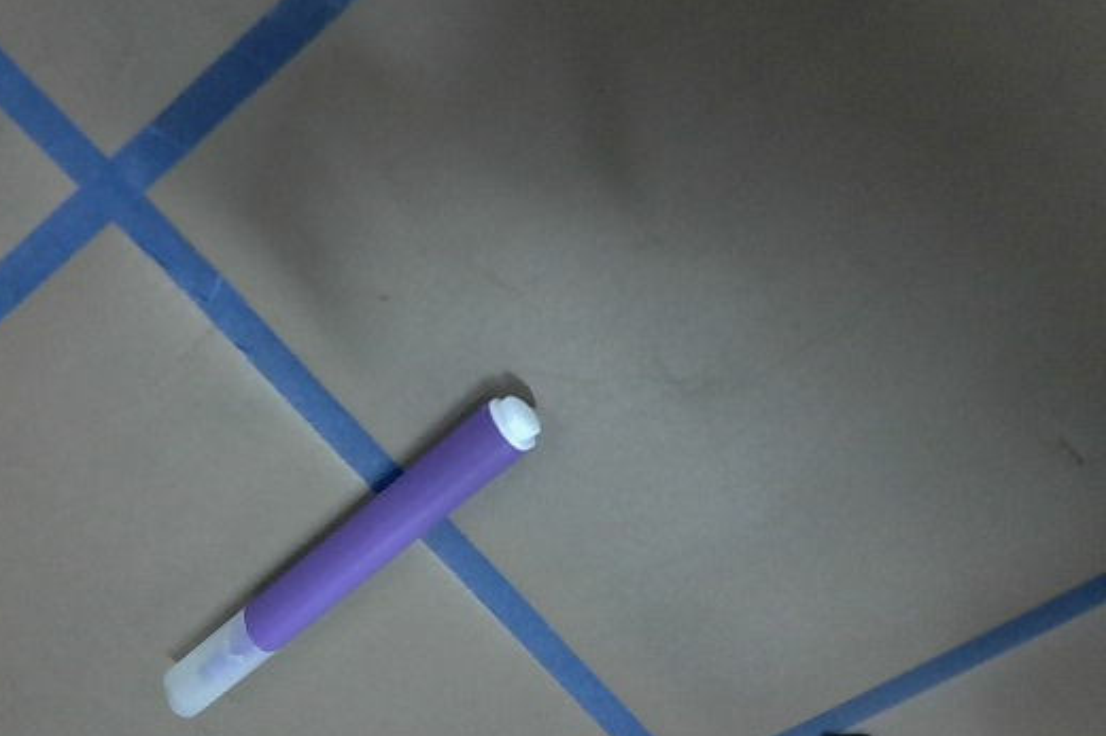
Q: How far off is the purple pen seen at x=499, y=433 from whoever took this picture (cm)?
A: Close to 22.2 cm.
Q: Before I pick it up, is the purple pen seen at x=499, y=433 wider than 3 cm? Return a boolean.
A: false
